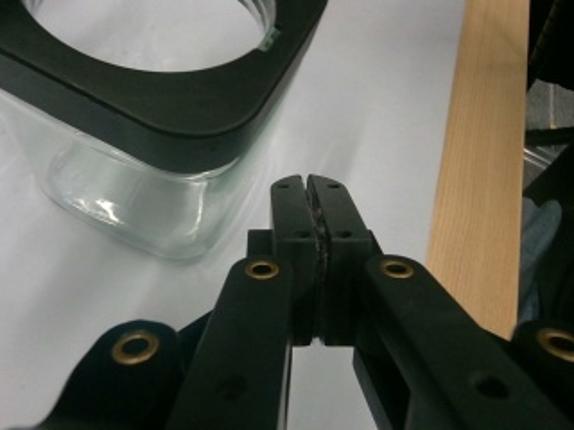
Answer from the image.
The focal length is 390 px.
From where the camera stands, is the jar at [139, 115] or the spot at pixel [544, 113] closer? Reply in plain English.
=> The jar at [139, 115] is nearer.
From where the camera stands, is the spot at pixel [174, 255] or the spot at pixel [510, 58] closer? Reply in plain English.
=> The spot at pixel [174, 255] is nearer.
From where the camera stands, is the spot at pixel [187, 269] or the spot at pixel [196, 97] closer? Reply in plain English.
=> The spot at pixel [196, 97] is nearer.
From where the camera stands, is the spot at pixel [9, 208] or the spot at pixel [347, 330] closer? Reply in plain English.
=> The spot at pixel [347, 330] is nearer.
